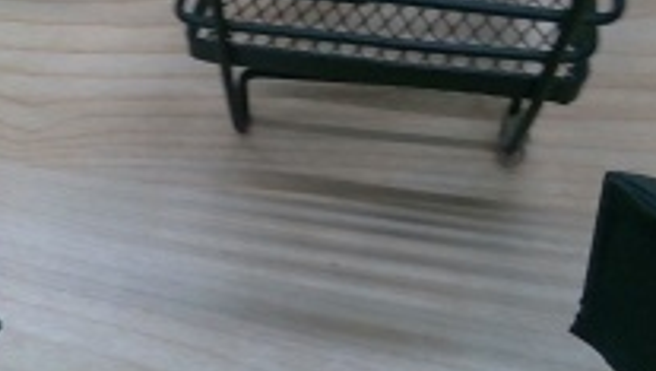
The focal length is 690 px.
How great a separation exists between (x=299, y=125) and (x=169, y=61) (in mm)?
41

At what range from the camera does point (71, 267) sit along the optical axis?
0.149 m

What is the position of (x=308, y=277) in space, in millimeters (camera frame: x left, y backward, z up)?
(5, -149, -19)

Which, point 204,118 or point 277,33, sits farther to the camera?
point 204,118

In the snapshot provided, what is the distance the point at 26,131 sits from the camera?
0.553 feet

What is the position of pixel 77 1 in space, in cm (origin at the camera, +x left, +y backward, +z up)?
(7.4, -19.3, 5.4)

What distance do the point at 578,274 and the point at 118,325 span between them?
0.314 ft

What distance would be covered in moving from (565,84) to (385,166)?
44 mm

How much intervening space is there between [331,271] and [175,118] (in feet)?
0.185

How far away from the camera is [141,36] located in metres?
0.186

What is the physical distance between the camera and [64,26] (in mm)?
188

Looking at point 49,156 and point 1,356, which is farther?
point 49,156

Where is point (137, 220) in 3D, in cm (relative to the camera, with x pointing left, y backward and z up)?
(4.4, -15.5, -0.8)

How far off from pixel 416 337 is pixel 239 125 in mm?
64

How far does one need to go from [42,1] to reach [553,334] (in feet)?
0.529

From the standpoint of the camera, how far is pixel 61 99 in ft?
0.571

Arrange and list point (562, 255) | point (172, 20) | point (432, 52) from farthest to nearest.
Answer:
point (172, 20)
point (562, 255)
point (432, 52)

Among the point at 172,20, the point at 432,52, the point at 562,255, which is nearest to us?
the point at 432,52

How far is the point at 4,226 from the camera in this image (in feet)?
0.505

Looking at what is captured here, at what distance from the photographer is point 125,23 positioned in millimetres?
188

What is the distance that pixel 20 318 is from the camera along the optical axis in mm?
142

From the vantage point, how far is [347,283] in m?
0.148

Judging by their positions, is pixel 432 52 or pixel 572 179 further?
pixel 572 179
